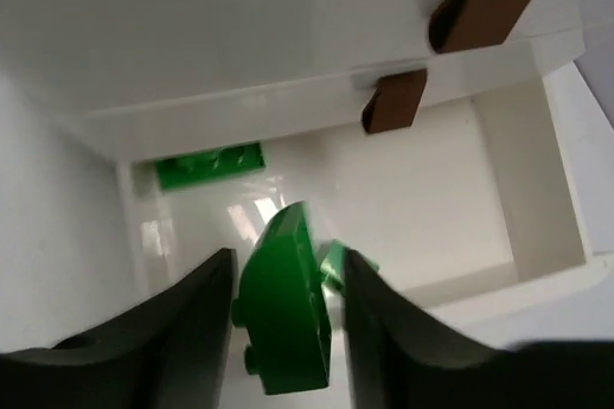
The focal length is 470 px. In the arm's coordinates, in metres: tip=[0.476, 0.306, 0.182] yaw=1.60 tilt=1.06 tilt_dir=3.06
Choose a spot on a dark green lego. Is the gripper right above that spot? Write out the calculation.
Dark green lego: at (290, 320)
Where the gripper would land: (287, 260)
Gap right in the image ≈ -0.002 m
Gap up in the image ≈ -0.018 m
Image right, in the arm's axes = (cos(yaw), sin(yaw)) = (cos(1.60), sin(1.60)) = (-0.029, 1.000)
Image up, in the arm's axes = (-sin(yaw), cos(yaw)) = (-1.000, -0.029)
Move = gap right × image right + gap up × image up = -0.002 × (-0.029, 1.000) + (-0.018) × (-1.000, -0.029) = (0.018, -0.001) m
Goal = tip + move = (0.476, 0.306) + (0.018, -0.001) = (0.494, 0.305) m
Length of the move = √(0.018² + (-0.001)²) = 0.018 m
Lined up (within 0.02 m)? 0.018 < 0.02, so yes
